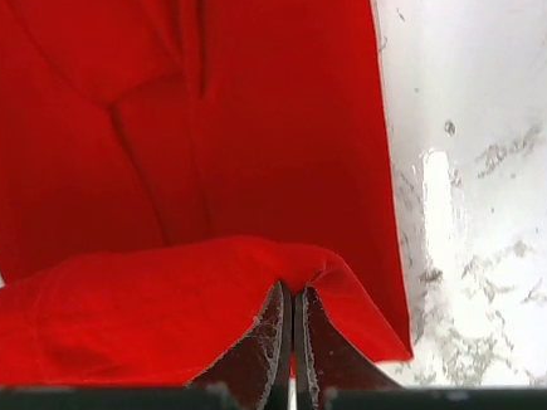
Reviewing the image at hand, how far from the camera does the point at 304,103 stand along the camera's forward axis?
0.857 feet

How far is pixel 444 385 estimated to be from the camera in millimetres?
287

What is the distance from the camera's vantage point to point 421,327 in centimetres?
28.2

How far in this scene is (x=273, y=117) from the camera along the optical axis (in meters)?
0.265

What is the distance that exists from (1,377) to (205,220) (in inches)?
5.03

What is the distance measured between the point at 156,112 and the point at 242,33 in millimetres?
64

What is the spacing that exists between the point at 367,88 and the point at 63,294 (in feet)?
0.567

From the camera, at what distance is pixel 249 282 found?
18.2 centimetres

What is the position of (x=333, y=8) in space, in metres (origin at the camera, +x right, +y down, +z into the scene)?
(0.031, -0.099, 0.250)

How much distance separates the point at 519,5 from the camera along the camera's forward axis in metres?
0.238

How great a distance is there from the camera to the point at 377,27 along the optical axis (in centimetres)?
25.3

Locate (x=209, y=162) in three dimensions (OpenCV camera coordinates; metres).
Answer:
(-0.035, -0.023, 0.275)

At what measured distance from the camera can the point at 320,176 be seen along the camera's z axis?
0.267m

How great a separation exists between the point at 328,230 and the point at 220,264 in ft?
0.325

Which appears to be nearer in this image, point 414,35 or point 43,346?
point 43,346

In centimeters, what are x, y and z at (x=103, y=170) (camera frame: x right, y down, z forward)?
(-9.7, -2.0, 28.9)

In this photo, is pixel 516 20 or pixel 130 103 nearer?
pixel 516 20

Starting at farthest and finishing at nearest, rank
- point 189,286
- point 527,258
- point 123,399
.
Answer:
point 527,258 > point 189,286 > point 123,399

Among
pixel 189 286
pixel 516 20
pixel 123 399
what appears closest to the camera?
pixel 123 399

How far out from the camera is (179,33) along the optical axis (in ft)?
0.881

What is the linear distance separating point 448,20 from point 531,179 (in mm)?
93

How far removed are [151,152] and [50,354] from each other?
0.129 m
